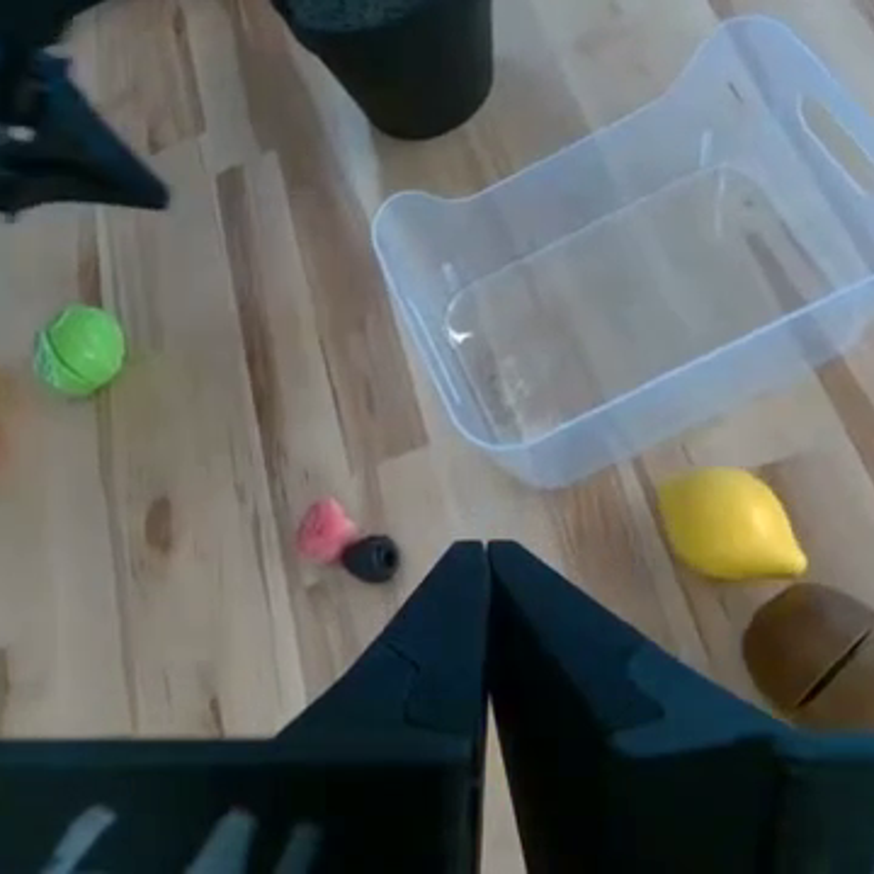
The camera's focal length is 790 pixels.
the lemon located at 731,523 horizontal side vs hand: Right.
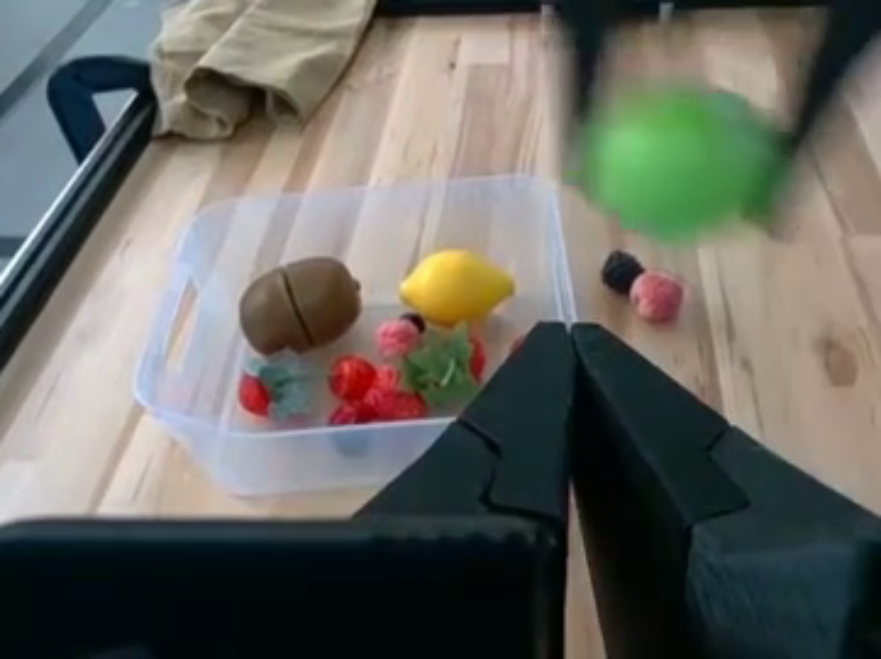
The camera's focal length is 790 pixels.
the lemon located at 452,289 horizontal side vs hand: Left.
